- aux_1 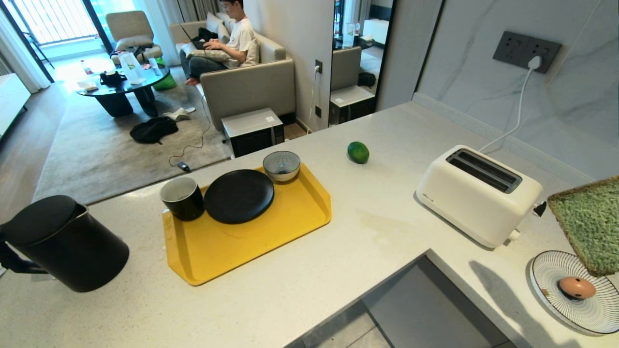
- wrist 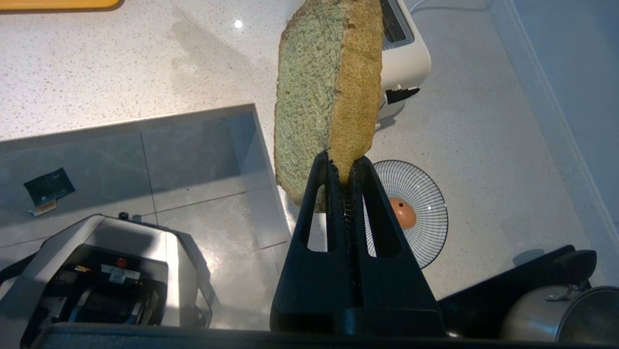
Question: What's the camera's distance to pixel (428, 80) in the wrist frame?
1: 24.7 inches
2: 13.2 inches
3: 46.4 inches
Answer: 1: 24.7 inches

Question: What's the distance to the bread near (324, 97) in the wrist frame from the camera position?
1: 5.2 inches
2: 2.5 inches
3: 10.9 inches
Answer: 1: 5.2 inches

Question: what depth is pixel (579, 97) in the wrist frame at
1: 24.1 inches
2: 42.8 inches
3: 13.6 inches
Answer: 1: 24.1 inches

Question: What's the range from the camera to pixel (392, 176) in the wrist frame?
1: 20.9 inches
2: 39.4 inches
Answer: 1: 20.9 inches

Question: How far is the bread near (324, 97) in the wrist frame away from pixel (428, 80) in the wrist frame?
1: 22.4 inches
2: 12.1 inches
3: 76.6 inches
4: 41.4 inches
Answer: 1: 22.4 inches

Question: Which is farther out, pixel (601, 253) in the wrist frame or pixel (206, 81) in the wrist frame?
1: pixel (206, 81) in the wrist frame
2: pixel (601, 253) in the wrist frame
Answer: 2: pixel (601, 253) in the wrist frame

